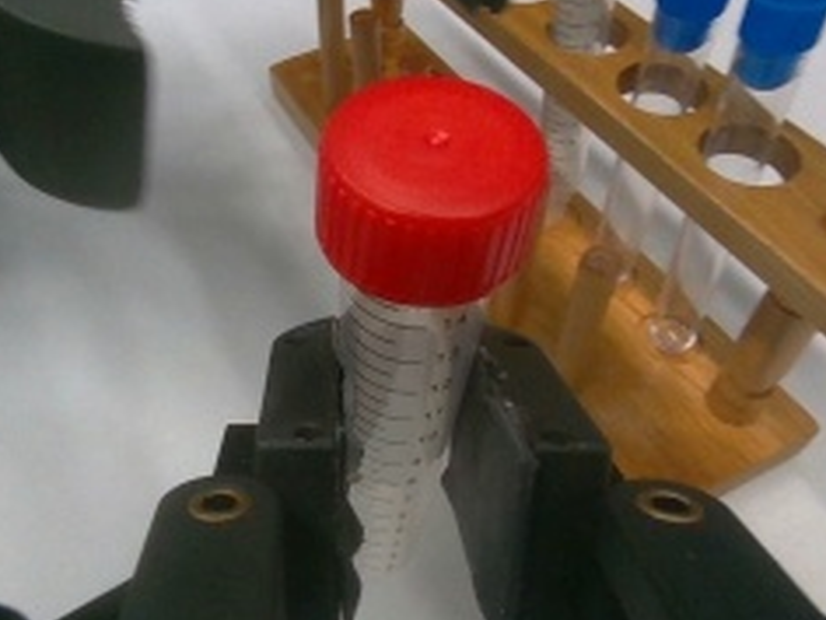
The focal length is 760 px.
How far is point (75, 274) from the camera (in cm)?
28.8
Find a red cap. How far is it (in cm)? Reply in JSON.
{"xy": [432, 180], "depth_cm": 5.5}
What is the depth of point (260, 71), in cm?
35.6
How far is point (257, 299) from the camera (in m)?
0.274
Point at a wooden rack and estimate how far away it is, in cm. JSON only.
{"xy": [698, 418], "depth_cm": 21.6}
